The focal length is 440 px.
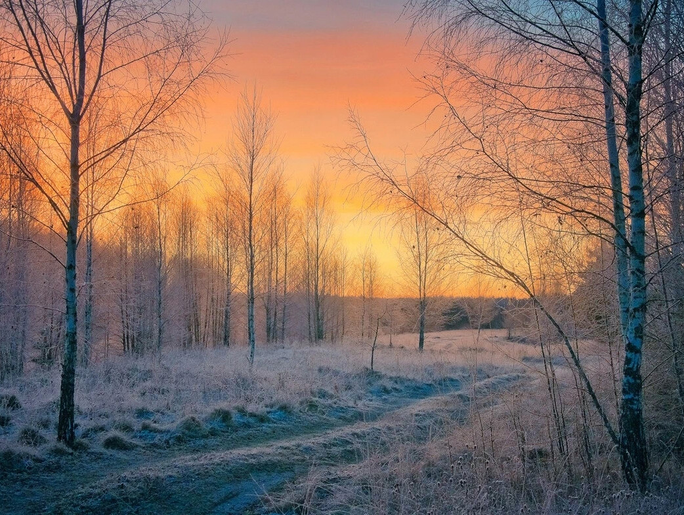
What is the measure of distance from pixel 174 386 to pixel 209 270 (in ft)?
94.9

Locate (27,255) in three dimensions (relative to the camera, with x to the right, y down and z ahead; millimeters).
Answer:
(-11531, -84, 16094)

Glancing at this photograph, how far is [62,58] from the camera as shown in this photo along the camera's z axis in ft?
20.5

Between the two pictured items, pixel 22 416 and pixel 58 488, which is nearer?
pixel 58 488

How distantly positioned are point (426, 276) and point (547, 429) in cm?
2053

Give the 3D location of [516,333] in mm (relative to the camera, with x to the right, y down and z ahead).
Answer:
(2396, 1042, 6039)

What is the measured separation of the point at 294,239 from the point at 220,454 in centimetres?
2716

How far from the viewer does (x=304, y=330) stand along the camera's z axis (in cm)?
4522

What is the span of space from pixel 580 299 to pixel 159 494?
605cm

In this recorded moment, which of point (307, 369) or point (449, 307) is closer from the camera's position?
point (307, 369)

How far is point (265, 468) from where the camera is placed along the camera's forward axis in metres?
6.11

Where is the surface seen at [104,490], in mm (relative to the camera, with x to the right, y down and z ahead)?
(-2631, 2580, 4871)

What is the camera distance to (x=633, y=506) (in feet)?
12.1

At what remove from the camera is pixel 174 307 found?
2981 centimetres

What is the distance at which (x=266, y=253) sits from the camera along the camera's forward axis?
27.2m

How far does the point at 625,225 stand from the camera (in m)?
5.33

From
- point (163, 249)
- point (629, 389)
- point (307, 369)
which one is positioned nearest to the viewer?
point (629, 389)

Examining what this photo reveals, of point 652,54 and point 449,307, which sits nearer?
point 652,54

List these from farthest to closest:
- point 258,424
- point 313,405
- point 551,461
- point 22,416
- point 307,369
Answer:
point 307,369 > point 313,405 > point 258,424 > point 22,416 > point 551,461

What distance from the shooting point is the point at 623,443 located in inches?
165

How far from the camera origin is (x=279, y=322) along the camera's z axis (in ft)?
131

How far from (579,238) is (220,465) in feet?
18.0

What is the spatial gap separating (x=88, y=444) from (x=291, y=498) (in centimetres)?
331
